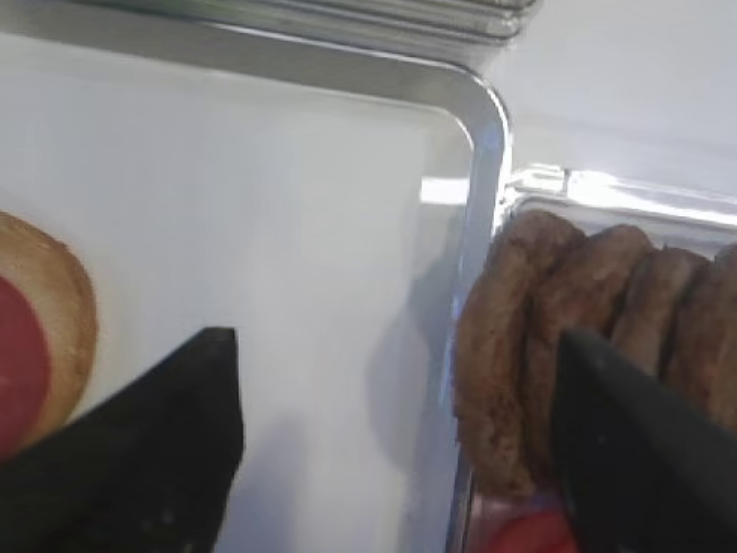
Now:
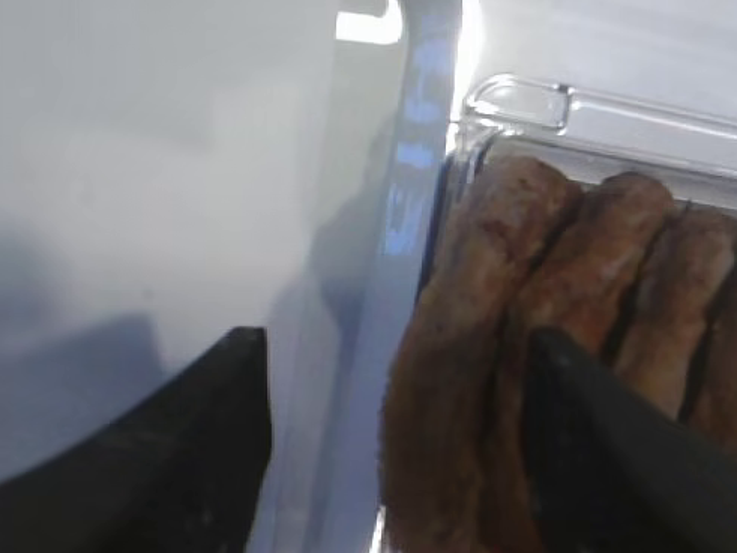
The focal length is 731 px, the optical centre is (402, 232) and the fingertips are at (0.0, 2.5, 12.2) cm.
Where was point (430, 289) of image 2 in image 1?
[479, 280]
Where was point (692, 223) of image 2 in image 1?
[663, 254]
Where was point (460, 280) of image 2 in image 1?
[495, 273]
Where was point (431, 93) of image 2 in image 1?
[485, 183]
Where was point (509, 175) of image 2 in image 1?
[528, 215]
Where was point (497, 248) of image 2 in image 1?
[519, 254]
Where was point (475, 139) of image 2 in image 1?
[511, 202]
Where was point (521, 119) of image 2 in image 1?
[541, 190]
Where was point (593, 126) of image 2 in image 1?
[590, 194]
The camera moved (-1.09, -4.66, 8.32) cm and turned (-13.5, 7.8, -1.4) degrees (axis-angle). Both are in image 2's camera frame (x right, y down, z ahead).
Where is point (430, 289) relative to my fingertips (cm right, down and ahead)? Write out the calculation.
Match in image 1: (479, 280)
Lens distortion: small
Without the rotation = (479, 280) rotated by (13.5, -7.8, 1.4) degrees = (380, 107)
Shift in y = 107 − 289 = -182 px
Pixels from centre = 107 − 232 = -125 px
Depth = (focal length × move down − pixels from centre × move ahead) / shift = (731 × (-4.66) − (-125) × 8.32) / (-182) = (-3406.46 − (-1040)) / (-182) = -2366.46 / (-182) = 13.0 cm
Right of the camera = (x − centre x) × depth / focal length = (430 − 402) × 13.0 / 731 = 0.5 cm
Down from the camera = (y − centre y) × depth / focal length = (289 − 232) × 13.0 / 731 = 1.0 cm
Offset = (right, down, depth) − fingertips = (0.5, 1.0, 13.0) − (0.0, 2.5, 12.2) = (0.5, -1.5, 0.8) cm
If I closed now, would that point be between the fingertips? maybe
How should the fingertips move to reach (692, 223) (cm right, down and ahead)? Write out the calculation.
Match in image 1: (663, 254)
Lens distortion: small
Without the rotation = (663, 254) rotated by (13.5, -7.8, 1.4) degrees = (560, 87)
Shift in y = 87 − 223 = -136 px
Pixels from centre = 87 − 232 = -145 px
Depth = (focal length × move down − pixels from centre × move ahead) / shift = (731 × (-4.66) − (-145) × 8.32) / (-136) = (-3406.46 − (-1206.4)) / (-136) = -2200.06 / (-136) = 16.2 cm
Right of the camera = (x − centre x) × depth / focal length = (692 − 402) × 16.2 / 731 = 6.4 cm
Down from the camera = (y − centre y) × depth / focal length = (223 − 232) × 16.2 / 731 = -0.2 cm
Offset = (right, down, depth) − fingertips = (6.4, -0.2, 16.2) − (0.0, 2.5, 12.2) = (6.4, -2.7, 4.0) cm
If I closed now, would that point be between the fingertips? no
